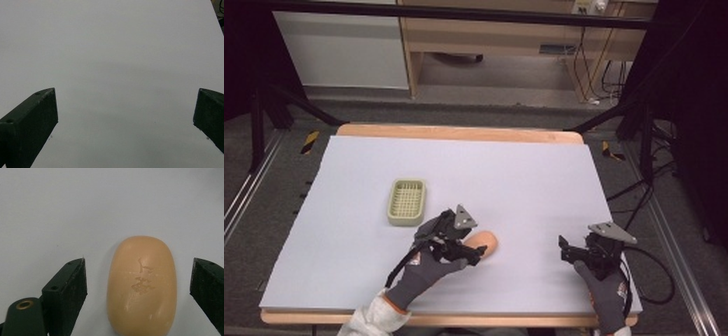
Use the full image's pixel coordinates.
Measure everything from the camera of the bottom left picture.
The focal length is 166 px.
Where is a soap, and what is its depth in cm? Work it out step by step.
Pixel: (142, 288)
Edges: (107, 288), (176, 288)
Apparent size = 176 - 107 = 69 px
Actual size ≈ 5.6 cm
Depth = focal length * actual size / apparent size = 166 * 5.6 / 69 = 13.5 cm
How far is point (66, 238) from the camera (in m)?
0.180
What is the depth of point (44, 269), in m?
0.164
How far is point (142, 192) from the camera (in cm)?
21.0
